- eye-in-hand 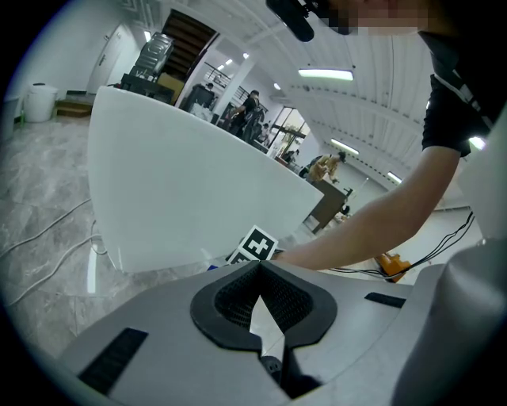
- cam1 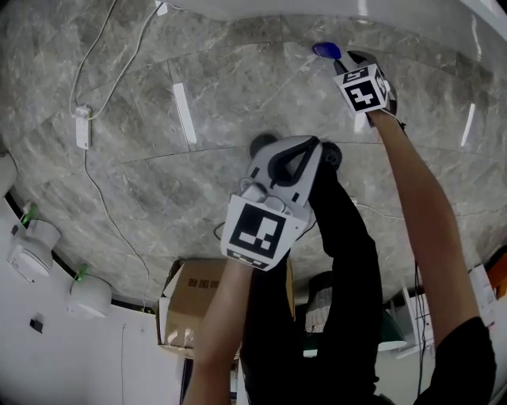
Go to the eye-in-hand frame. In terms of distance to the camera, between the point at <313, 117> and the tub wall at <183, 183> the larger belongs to the point at <313, 117>.
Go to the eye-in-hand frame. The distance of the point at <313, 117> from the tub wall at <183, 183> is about 532 centimeters.
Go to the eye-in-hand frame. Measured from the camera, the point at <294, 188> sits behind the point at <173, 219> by 32 centimeters.
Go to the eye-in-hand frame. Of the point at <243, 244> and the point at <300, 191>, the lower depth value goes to the point at <243, 244>.
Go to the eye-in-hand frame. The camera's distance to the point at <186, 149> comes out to 21 centimeters.
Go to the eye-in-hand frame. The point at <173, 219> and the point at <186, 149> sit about 20 centimeters from each other.
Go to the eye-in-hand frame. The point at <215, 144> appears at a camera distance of 25 centimeters.
